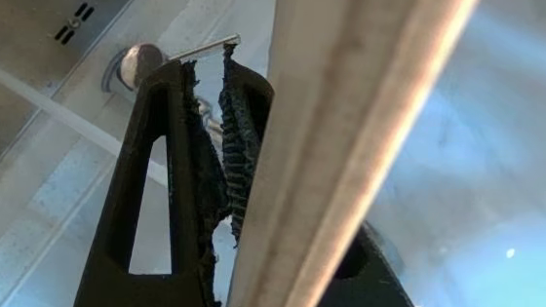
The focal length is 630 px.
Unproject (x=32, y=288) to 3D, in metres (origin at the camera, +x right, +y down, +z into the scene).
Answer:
(-0.243, 0.139, 0.616)

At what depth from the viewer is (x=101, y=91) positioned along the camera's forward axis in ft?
2.036

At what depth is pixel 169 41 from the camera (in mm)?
725

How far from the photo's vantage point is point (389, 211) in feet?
2.366

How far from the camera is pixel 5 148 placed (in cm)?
55.0

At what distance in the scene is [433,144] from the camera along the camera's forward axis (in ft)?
2.501

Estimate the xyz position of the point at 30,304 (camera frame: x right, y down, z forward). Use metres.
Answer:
(-0.243, 0.153, 0.611)

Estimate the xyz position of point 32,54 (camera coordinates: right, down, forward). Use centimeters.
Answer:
(-23.4, -9.6, 57.9)

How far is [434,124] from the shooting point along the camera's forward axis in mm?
768

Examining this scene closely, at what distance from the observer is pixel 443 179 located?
2.465 feet

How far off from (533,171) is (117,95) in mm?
480

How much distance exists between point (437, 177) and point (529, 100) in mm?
165

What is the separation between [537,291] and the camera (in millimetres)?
736

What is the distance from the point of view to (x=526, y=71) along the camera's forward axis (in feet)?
2.718
